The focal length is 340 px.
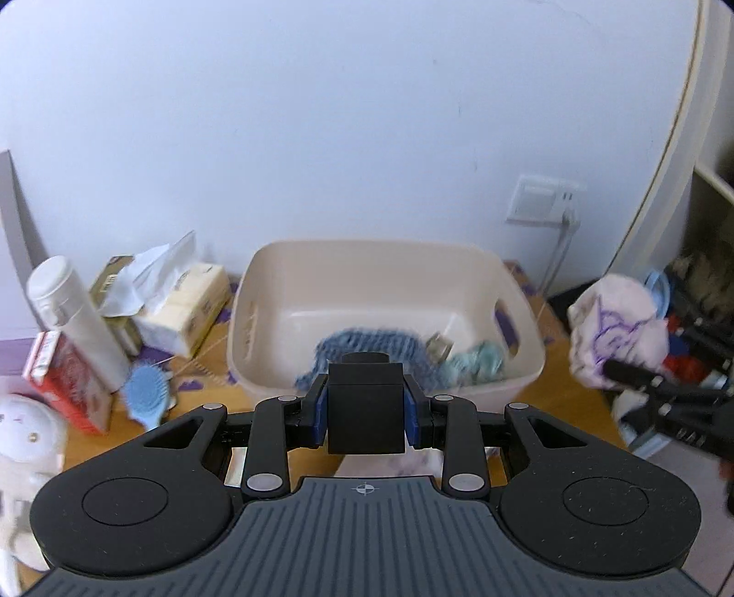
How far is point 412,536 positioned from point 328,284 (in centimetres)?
39.9

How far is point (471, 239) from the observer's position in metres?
0.558

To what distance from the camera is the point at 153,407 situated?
320 mm

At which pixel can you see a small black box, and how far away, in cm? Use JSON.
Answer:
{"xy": [365, 403], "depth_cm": 12.6}

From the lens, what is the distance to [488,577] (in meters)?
0.036

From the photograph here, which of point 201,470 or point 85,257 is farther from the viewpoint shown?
point 85,257

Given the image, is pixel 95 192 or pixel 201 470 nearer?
pixel 201 470

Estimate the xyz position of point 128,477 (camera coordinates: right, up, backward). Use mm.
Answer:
(-50, -37, -52)

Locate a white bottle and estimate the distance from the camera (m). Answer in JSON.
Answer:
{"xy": [73, 321], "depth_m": 0.256}

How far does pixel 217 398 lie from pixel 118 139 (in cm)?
35.2

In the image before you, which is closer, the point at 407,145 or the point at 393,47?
the point at 393,47

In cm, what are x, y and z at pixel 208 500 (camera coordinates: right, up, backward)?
(-2.9, -3.7, -5.2)

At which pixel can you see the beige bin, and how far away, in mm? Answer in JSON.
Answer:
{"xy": [284, 275], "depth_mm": 415}

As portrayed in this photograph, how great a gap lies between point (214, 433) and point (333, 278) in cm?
35.8

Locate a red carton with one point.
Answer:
(64, 380)

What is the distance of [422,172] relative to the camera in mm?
454

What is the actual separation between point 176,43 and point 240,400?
1.389ft

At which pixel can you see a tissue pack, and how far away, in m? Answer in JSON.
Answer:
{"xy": [183, 307], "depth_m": 0.369}

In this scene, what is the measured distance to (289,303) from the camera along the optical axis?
44.5cm

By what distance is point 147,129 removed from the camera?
0.321 metres

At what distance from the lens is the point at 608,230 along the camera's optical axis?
61.2cm

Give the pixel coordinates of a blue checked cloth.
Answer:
(362, 344)

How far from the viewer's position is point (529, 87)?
375mm
